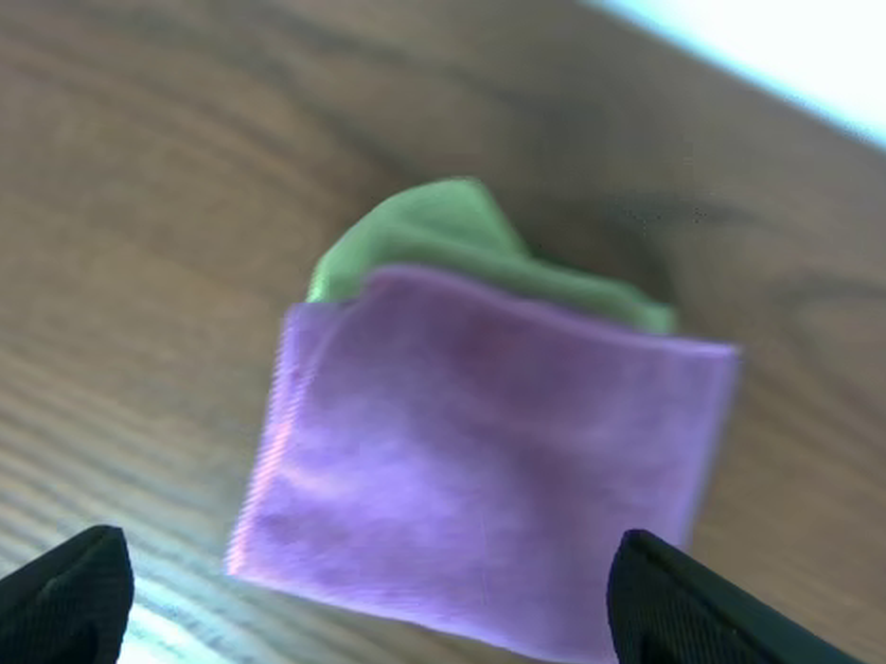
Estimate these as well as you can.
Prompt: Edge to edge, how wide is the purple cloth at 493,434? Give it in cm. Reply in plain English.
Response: Just about 15.2 centimeters.

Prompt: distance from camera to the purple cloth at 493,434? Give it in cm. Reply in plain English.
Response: The camera is 21.0 centimeters from the purple cloth at 493,434.

